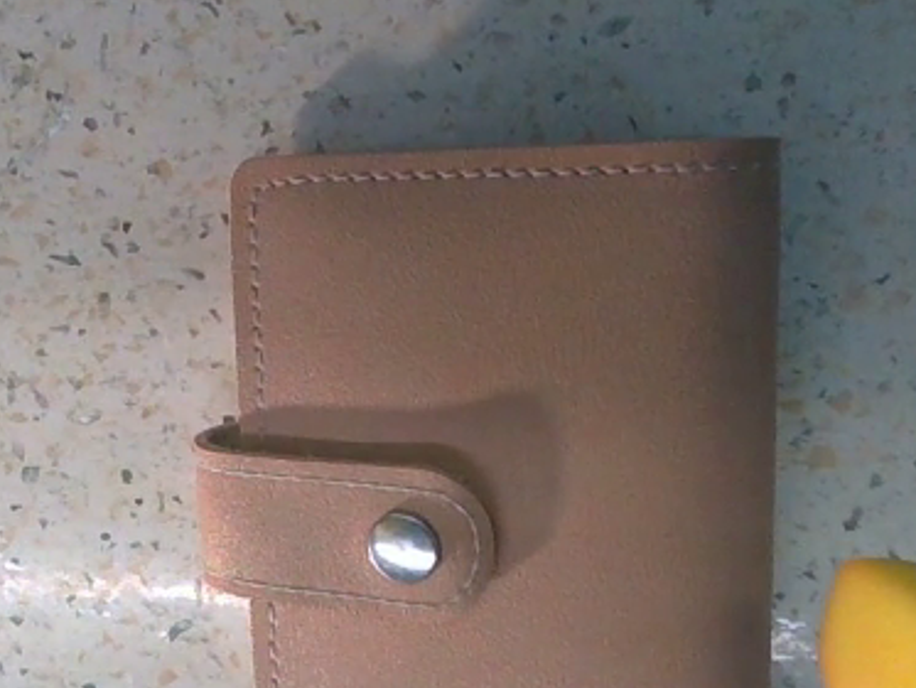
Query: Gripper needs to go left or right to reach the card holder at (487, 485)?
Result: Right.
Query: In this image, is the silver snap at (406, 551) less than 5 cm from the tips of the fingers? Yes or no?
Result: Yes.
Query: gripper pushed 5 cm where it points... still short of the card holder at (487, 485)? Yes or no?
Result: No.
